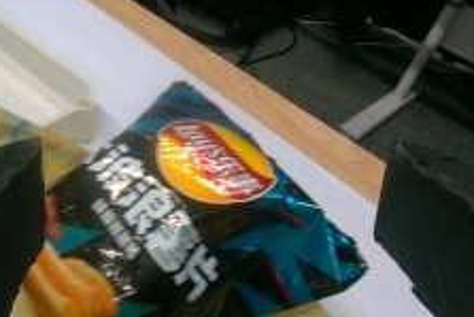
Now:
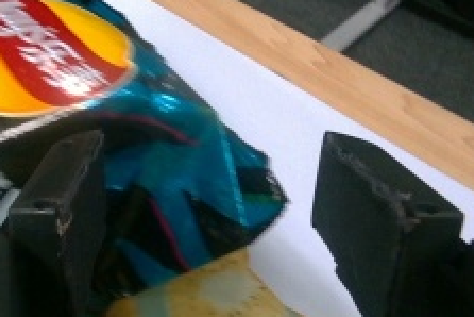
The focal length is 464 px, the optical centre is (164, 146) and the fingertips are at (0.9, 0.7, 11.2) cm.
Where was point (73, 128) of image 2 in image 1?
[236, 211]
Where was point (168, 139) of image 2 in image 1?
[289, 223]
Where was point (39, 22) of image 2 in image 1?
[213, 141]
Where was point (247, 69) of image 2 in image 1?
[302, 162]
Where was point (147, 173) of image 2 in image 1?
[270, 242]
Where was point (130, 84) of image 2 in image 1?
[274, 189]
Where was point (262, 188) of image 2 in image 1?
[351, 259]
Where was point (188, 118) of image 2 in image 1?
[305, 212]
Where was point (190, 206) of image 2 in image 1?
[299, 265]
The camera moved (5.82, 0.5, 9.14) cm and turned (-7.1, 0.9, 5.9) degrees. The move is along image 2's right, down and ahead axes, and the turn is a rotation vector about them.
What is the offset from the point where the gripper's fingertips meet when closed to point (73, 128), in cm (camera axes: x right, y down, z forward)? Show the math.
Same point in image 1: (236, 211)
Lens distortion: small
With the camera's turn undone = (236, 211) rotated by (7.1, -0.9, -5.9) degrees = (231, 146)
Shift in x = 231 - 73 = 158 px
Pixels from centre = 231 - 164 = 67 px
Depth = (focal length * move right - pixels from centre * move ahead) / shift = (464 * 5.82 - 67 * 9.14) / 158 = (2700.48 - 612.38) / 158 = 2088.1 / 158 = 13.2 cm
Right of the camera = (x - centre x) * depth / focal length = (73 - 164) * 13.2 / 464 = -2.6 cm
Down from the camera = (y - centre y) * depth / focal length = (128 - 146) * 13.2 / 464 = -0.5 cm
From the fingertips = (right, down, depth) - fingertips = (-2.6, -0.5, 13.2) - (0.9, 0.7, 11.2) = (-3.5, -1.2, 2.0) cm
Would closing now pinch that exact spot? no
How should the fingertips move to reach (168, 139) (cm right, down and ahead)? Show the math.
Same point in image 1: (289, 223)
Lens distortion: small
With the camera's turn undone = (289, 223) rotated by (7.1, -0.9, -5.9) degrees = (284, 152)
Shift in x = 284 - 168 = 116 px
Pixels from centre = 284 - 164 = 120 px
Depth = (focal length * move right - pixels from centre * move ahead) / shift = (464 * 5.82 - 120 * 9.14) / 116 = (2700.48 - 1096.8) / 116 = 1603.68 / 116 = 13.8 cm
Right of the camera = (x - centre x) * depth / focal length = (168 - 164) * 13.8 / 464 = 0.1 cm
Down from the camera = (y - centre y) * depth / focal length = (139 - 146) * 13.8 / 464 = -0.2 cm
From the fingertips = (right, down, depth) - fingertips = (0.1, -0.2, 13.8) - (0.9, 0.7, 11.2) = (-0.8, -0.9, 2.6) cm
Would closing now pinch that exact spot? no
